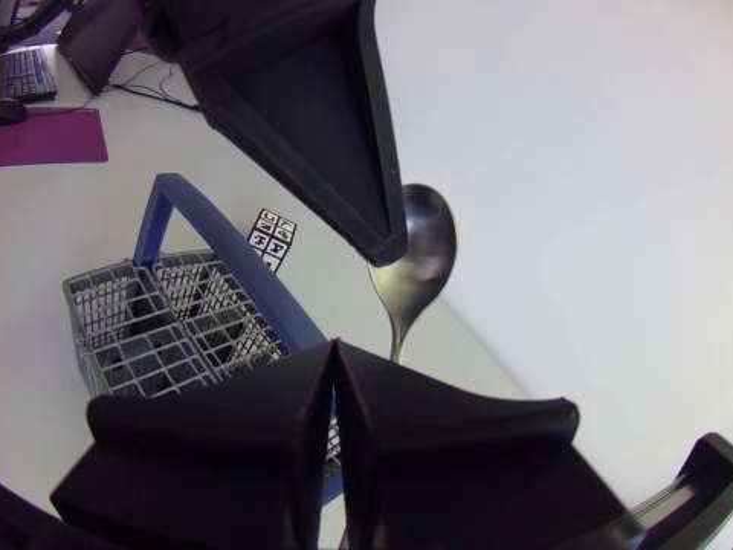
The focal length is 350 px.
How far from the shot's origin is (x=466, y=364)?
1.993ft

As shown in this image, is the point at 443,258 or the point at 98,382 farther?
the point at 98,382

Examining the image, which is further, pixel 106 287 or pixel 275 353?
pixel 275 353

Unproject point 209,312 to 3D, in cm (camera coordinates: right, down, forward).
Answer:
(-11.7, 2.9, 24.2)

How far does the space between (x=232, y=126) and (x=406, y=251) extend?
0.062 metres

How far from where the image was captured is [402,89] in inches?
28.46

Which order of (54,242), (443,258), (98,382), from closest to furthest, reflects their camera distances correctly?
(443,258) < (98,382) < (54,242)

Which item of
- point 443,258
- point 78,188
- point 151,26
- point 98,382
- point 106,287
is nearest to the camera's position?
point 151,26

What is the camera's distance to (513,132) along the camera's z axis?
0.600m

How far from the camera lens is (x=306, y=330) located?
0.152 metres

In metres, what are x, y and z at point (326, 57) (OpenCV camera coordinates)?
(-0.010, -0.058, 0.079)

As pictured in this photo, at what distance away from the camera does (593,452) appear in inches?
22.22

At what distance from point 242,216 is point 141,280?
353 mm

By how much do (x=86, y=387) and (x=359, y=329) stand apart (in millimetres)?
380

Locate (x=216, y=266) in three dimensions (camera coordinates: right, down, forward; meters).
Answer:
(-0.132, -0.007, 0.286)

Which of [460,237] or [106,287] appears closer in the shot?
[106,287]

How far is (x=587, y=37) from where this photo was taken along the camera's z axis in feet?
1.496

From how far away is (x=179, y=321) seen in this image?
22.0 centimetres

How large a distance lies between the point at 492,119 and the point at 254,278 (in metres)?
0.638

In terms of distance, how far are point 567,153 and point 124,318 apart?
27.52 inches

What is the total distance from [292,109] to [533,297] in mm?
658

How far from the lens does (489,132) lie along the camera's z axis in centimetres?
62.9

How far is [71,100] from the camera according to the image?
19.71 inches
